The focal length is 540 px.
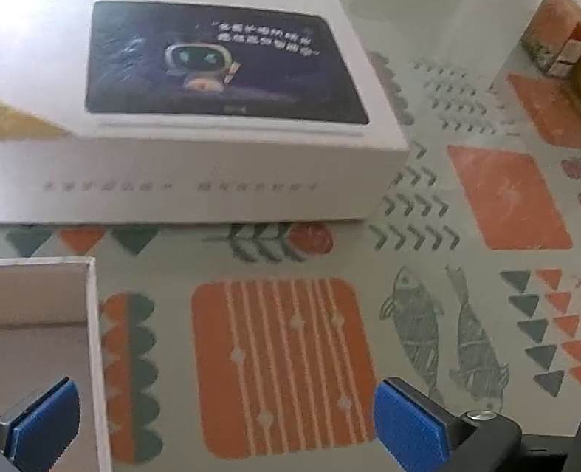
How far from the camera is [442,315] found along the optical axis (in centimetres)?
34.1

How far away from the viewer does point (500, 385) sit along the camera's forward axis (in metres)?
0.324

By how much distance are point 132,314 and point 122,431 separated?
0.214 ft

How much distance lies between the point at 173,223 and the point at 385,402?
22.5cm

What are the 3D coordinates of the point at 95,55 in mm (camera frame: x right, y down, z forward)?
(-109, -105, 287)

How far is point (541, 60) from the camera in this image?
0.572 meters

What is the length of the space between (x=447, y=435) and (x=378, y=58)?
1.444 ft

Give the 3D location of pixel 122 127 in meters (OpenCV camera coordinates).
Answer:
(-0.083, -0.055, 0.262)

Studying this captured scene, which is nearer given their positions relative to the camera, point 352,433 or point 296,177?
point 352,433

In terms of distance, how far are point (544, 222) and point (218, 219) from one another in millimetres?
274

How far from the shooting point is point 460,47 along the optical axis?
54.4 cm

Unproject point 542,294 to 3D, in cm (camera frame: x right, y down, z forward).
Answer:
(18.9, 4.2, 37.8)

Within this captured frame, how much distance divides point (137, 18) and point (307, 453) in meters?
0.274

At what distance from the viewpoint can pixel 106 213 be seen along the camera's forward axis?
29.8 centimetres

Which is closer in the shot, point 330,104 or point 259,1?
point 330,104

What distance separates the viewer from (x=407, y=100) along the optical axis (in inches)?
18.06

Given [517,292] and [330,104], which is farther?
[517,292]

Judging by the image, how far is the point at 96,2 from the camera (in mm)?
316

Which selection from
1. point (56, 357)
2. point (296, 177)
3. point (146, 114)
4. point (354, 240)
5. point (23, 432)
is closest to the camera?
point (23, 432)

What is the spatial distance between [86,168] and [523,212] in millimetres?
334

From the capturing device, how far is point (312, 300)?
0.321 meters

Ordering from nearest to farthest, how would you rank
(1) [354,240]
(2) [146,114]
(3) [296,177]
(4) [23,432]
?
(4) [23,432] < (2) [146,114] < (3) [296,177] < (1) [354,240]

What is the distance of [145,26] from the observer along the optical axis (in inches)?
12.32
